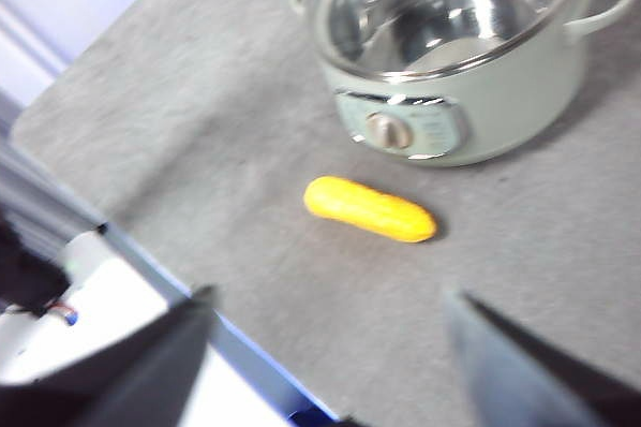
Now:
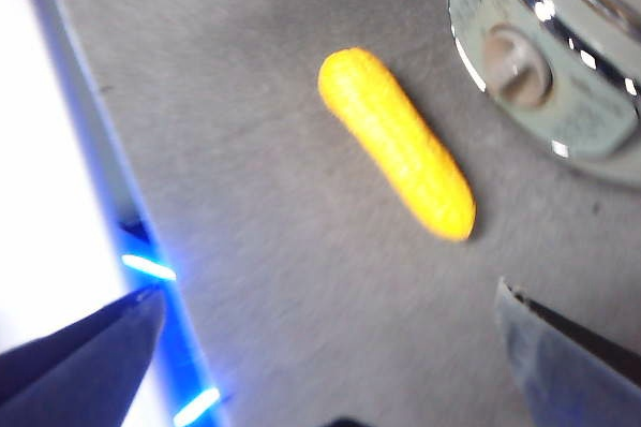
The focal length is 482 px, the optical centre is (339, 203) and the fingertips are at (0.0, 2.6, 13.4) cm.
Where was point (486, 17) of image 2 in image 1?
[362, 118]
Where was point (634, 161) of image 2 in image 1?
[481, 137]
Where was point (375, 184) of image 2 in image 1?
[371, 241]
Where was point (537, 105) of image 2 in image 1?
[412, 140]
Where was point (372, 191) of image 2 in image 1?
[372, 246]
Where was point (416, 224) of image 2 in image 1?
[407, 247]
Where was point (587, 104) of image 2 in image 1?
[426, 122]
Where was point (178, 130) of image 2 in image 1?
[244, 281]
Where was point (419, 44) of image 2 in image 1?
[356, 162]
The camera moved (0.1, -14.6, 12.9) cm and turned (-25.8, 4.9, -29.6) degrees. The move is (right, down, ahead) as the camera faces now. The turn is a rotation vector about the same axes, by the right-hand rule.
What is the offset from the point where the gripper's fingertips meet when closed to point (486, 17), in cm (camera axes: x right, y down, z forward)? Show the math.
In image 1: (362, 118)
Lens distortion: small
Without the rotation = (362, 118) rotated by (25.8, -4.9, 29.6) degrees = (432, -114)
Parallax in y = -114 - 17 = -131 px
Pixels from centre = -114 - 203 = -317 px
Depth = (focal length · move down - pixels from centre · move ahead) / parallax = (482 · (-14.6) - (-317) · 12.9) / (-131) = (-7037.2 - (-4089.3)) / (-131) = -2947.9 / (-131) = 22.5 cm
Right of the camera = (x - centre x) · depth / focal length = (486 - 339) · 22.5 / 482 = 6.9 cm
Down from the camera = (y - centre y) · depth / focal length = (17 - 203) · 22.5 / 482 = -8.7 cm
From the fingertips = (right, down, depth) - fingertips = (6.9, -8.7, 22.5) - (0.0, 2.6, 13.4) = (6.9, -11.3, 9.1) cm
Between the fingers? no
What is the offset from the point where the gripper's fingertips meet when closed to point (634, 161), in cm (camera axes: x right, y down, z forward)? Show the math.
In image 1: (481, 137)
Lens distortion: small
Without the rotation = (481, 137) rotated by (25.8, -4.9, 29.6) degrees = (530, -15)
Parallax in y = -15 - 161 = -176 px
Pixels from centre = -15 - 203 = -218 px
Depth = (focal length · move down - pixels from centre · move ahead) / parallax = (482 · (-14.6) - (-218) · 12.9) / (-176) = (-7037.2 - (-2812.2)) / (-176) = -4225 / (-176) = 24.0 cm
Right of the camera ≈ 14.5 cm
Down from the camera ≈ -2.1 cm
From the fingertips = (right, down, depth) - fingertips = (14.5, -2.1, 24.0) - (0.0, 2.6, 13.4) = (14.5, -4.7, 10.6) cm
Between the fingers? no
